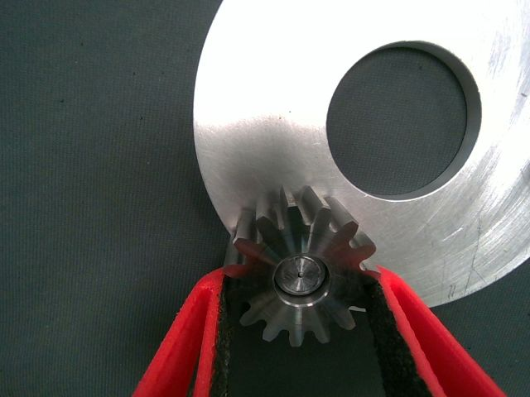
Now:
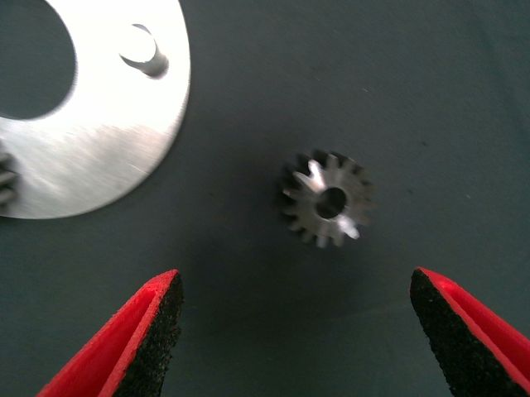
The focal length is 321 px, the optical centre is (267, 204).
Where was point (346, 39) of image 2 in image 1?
out of view
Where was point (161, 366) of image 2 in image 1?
on the gripper
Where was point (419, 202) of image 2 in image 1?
out of view
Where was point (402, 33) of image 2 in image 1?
out of view
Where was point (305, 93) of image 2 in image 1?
out of view
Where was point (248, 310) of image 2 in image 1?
out of view
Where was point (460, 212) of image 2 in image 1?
out of view
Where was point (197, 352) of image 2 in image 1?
out of view
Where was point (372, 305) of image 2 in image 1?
out of view
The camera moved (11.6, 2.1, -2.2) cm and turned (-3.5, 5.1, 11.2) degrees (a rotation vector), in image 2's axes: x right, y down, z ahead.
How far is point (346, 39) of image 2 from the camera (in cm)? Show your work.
In image 1: out of view, so can't triangulate
Depth ≈ 14.4 cm
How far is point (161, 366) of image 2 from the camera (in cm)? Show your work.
In image 1: it moves with the camera, so can't triangulate
Depth ≈ 8.0 cm
